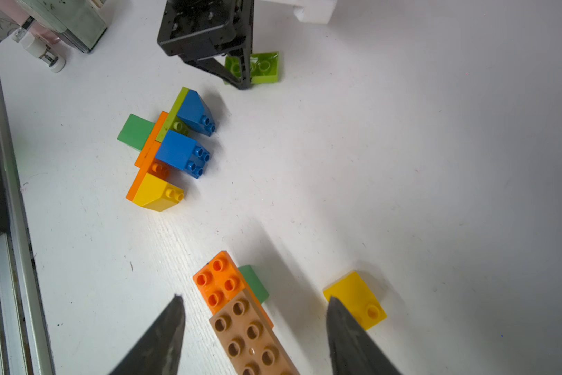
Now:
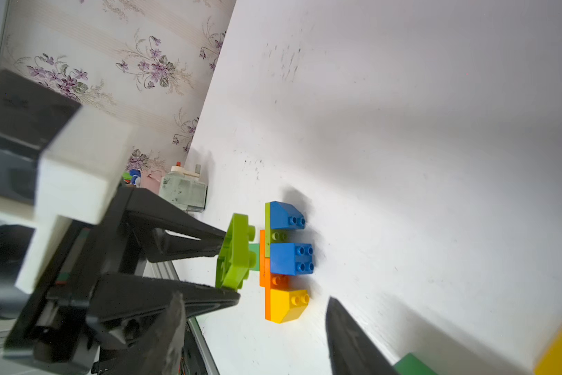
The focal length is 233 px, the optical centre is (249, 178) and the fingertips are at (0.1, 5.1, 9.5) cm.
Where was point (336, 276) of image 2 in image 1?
[218, 190]
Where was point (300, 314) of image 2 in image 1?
[165, 208]
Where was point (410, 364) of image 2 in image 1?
[246, 271]
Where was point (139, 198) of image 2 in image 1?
out of view
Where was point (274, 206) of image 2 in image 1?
[191, 96]
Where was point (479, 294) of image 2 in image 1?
[317, 241]
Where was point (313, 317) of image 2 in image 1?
[177, 215]
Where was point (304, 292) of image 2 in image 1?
[181, 191]
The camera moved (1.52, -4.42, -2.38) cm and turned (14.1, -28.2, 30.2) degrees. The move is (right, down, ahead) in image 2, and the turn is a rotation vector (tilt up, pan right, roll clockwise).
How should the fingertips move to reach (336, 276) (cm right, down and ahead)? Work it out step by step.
Same point in image 1: (218, 190)
Lens distortion: small, but non-square pixels can throw off triangulation
Depth by eye ≈ 24.2 cm
Right of the camera ≈ 9.0 cm
Down from the camera ≈ 9.5 cm
From the fingertips = (right, down, depth) - fingertips = (9.0, 9.5, 24.2) - (0.1, 5.1, 9.5) = (8.9, 4.4, 14.7) cm
If I closed now, would that point be between the fingertips? no
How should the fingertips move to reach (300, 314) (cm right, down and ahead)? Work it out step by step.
Same point in image 1: (165, 208)
Lens distortion: small, but non-square pixels can throw off triangulation
Depth by eye ≈ 26.2 cm
Right of the camera ≈ 5.7 cm
Down from the camera ≈ 14.3 cm
From the fingertips = (right, down, depth) - fingertips = (5.7, 14.3, 26.2) - (0.1, 5.1, 9.5) = (5.6, 9.2, 16.7) cm
If I closed now, would that point be between the fingertips? no
